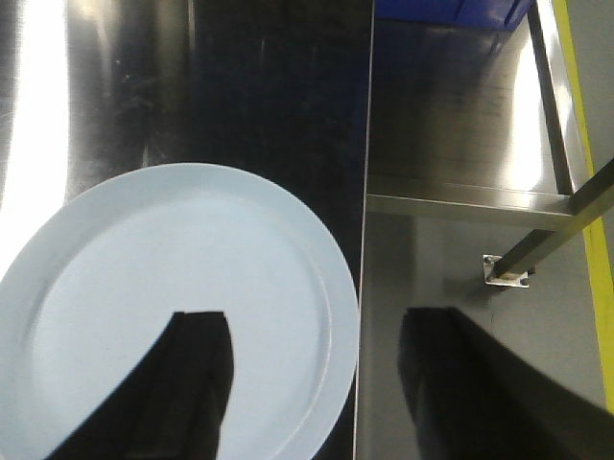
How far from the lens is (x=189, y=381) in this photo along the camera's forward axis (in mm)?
85

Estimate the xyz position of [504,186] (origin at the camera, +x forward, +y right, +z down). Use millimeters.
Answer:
(825, 333, -59)

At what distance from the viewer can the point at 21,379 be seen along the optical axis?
240 mm

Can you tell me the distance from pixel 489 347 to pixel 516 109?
92.9 cm

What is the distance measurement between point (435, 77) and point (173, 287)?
0.820 meters

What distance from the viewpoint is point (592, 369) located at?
1.075m

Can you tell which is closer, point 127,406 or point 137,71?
point 127,406

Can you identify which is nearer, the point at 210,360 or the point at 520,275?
the point at 210,360

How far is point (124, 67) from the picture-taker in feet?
1.155

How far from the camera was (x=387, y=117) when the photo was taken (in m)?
0.896

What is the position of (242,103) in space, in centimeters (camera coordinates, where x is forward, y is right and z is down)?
(34.0, -4.7, -8.4)

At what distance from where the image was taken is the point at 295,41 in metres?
0.371

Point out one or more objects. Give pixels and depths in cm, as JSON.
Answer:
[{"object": "smooth plate", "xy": [144, 277], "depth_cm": 27.4}]

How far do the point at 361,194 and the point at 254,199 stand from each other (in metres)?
0.069

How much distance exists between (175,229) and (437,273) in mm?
979

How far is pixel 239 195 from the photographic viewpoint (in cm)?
28.8

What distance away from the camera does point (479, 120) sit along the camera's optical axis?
900 millimetres

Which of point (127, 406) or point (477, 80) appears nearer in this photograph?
point (127, 406)
